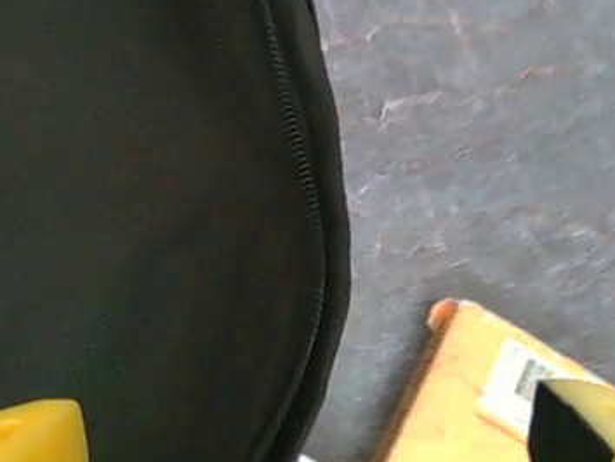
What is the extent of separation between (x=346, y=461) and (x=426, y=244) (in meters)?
0.10

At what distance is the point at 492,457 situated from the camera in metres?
0.29

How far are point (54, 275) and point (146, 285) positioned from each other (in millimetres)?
30

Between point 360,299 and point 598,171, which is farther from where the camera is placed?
point 598,171

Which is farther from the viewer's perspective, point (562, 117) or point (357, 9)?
point (562, 117)

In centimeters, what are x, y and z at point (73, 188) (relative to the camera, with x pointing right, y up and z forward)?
(-7.7, 1.4, 22.2)

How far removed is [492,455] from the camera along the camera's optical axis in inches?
11.37

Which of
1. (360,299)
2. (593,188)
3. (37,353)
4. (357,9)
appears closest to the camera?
(37,353)

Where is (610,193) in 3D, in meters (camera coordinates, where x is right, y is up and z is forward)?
(0.156, 0.020, 0.352)

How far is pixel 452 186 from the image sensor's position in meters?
0.33

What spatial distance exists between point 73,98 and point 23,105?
0.053 feet

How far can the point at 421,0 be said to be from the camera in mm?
338

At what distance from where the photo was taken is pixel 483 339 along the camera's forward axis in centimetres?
29.8

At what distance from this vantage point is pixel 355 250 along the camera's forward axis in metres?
0.31

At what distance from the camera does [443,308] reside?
0.30 metres

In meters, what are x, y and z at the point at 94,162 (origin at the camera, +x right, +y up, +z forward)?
(-0.071, 0.023, 0.224)

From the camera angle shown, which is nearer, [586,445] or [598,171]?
[586,445]

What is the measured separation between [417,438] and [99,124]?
0.17 metres

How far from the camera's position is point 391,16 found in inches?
13.07

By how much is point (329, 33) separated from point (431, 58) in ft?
0.18

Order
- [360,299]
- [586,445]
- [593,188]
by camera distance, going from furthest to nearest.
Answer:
[593,188] > [360,299] > [586,445]

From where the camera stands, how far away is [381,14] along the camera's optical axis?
330 mm

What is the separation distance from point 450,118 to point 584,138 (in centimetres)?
7.7
